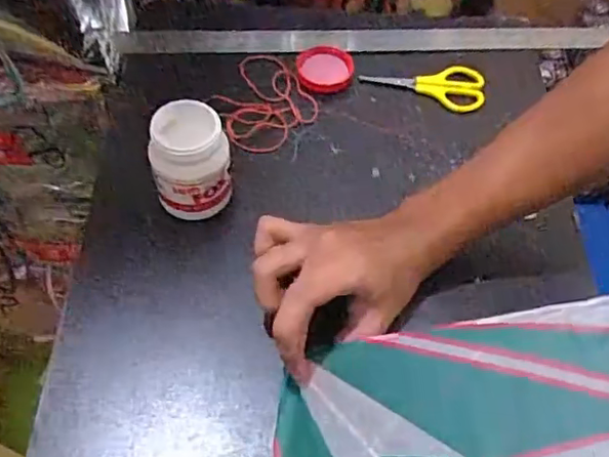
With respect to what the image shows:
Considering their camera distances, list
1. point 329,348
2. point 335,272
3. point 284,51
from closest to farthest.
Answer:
point 335,272 < point 329,348 < point 284,51

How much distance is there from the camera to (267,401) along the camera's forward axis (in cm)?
42.6

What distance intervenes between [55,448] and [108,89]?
0.373 metres

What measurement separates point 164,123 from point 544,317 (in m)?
0.292

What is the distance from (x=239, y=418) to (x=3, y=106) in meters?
0.409

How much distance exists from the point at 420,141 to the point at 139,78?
0.292 meters

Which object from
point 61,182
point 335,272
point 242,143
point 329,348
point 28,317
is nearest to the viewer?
point 335,272

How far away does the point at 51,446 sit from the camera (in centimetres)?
40.4

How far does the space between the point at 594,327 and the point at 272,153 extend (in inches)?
11.63

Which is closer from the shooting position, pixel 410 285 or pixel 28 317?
pixel 410 285

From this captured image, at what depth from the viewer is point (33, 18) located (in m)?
0.564

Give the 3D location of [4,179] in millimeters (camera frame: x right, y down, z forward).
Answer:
(-340, -55, 708)

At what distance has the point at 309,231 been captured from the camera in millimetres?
439

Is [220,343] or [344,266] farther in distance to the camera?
[220,343]

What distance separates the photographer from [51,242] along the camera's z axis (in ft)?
2.669

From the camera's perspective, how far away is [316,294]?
37.2cm

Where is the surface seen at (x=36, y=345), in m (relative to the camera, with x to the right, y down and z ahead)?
(-0.463, 0.203, 1.078)

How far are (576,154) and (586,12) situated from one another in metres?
1.155

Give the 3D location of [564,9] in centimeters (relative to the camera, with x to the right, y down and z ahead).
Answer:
(57.1, -48.1, 137.2)

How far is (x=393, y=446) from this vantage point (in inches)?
14.34

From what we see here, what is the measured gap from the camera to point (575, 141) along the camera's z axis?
39.0 cm

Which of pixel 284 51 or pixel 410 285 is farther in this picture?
pixel 284 51

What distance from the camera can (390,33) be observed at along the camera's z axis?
2.000ft
